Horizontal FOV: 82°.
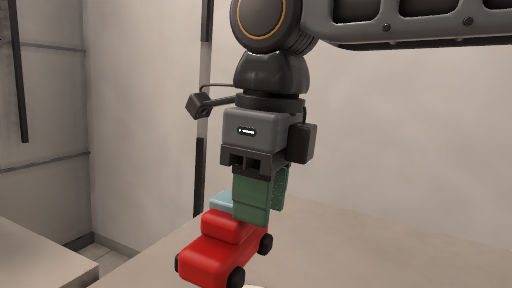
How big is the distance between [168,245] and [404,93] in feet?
3.006

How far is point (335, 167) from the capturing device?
118.1 cm

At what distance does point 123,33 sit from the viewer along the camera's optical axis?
5.020ft

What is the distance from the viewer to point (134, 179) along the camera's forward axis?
1.684 metres

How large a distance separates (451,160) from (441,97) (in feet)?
0.719

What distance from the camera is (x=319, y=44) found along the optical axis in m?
1.125

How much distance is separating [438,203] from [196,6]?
4.166ft

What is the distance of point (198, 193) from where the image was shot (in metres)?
1.496

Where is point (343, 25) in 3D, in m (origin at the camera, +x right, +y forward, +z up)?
(0.066, 0.220, 0.089)

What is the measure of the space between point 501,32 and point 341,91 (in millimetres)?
966

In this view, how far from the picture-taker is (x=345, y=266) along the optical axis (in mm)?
536

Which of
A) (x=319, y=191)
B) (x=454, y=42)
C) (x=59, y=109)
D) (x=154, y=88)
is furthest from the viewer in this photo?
(x=59, y=109)

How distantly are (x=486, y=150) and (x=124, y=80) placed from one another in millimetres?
1634

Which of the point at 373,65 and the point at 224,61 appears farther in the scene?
the point at 224,61

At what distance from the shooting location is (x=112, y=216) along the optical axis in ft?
5.983

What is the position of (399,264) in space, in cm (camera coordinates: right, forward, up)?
(27.2, 55.6, -22.9)

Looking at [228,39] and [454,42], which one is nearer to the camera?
[454,42]

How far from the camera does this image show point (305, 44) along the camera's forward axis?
27.4cm

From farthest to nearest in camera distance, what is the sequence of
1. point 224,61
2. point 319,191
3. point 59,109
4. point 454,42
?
point 59,109, point 224,61, point 319,191, point 454,42

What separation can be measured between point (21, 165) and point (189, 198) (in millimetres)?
855

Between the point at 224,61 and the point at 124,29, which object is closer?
the point at 224,61

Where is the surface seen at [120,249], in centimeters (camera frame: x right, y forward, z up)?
(-85.3, 184.6, -66.4)

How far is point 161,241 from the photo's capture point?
1.841ft
